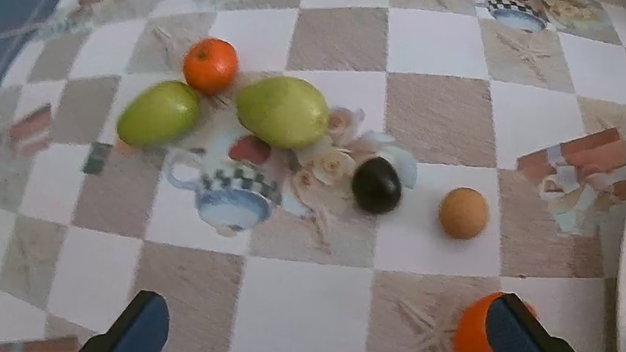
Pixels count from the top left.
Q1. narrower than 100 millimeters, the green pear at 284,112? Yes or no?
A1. Yes.

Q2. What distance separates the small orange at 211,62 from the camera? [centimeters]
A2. 22.7 centimeters.

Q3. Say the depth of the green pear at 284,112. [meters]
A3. 0.198 meters.

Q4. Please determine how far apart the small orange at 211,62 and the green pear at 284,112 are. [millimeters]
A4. 70 millimeters.

